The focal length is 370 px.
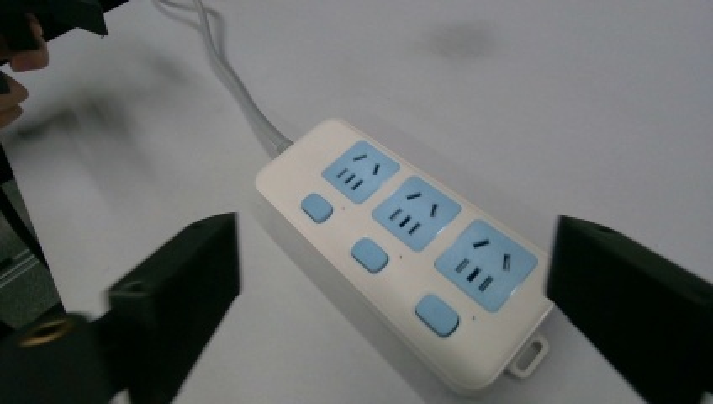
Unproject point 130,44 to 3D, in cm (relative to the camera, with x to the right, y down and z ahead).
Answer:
(-25.7, -17.9, 41.3)

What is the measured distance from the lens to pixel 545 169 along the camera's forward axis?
218mm

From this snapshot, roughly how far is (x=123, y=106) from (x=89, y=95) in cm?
5.8

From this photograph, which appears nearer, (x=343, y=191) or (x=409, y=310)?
(x=409, y=310)

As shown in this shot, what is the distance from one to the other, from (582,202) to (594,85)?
9.7cm

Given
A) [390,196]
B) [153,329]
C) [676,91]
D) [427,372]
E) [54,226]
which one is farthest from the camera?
[54,226]

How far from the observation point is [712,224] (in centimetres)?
18.2

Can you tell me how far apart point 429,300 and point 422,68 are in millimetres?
199

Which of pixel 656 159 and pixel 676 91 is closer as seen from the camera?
pixel 656 159

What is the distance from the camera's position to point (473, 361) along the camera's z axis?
0.476ft

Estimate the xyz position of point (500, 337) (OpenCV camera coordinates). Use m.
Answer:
(0.059, 0.055, 0.148)

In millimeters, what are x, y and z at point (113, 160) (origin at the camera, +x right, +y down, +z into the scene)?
(-203, -34, 304)

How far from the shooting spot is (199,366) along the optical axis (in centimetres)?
19.4

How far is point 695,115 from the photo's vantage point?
217 mm

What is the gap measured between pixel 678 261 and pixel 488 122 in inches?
5.04

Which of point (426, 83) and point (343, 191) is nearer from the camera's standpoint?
point (343, 191)

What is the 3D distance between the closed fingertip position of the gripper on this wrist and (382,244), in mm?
70

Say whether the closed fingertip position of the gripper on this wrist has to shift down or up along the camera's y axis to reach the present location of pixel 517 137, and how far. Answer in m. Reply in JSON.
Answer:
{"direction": "up", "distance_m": 0.048}

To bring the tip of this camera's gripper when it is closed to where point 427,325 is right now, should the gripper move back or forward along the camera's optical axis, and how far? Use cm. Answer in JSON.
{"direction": "forward", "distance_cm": 4.4}

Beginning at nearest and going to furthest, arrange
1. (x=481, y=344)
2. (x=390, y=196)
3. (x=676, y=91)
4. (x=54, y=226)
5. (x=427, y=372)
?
(x=481, y=344) < (x=427, y=372) < (x=390, y=196) < (x=676, y=91) < (x=54, y=226)

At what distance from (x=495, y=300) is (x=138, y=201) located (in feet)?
0.833

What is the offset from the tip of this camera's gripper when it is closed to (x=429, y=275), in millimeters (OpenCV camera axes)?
(25, 27, 55)

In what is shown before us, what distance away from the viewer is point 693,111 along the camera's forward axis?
219mm

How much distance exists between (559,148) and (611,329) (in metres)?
0.176

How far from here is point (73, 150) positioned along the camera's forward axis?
0.323 m

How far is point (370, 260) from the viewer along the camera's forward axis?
17.7 cm

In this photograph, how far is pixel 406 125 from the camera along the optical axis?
260 mm
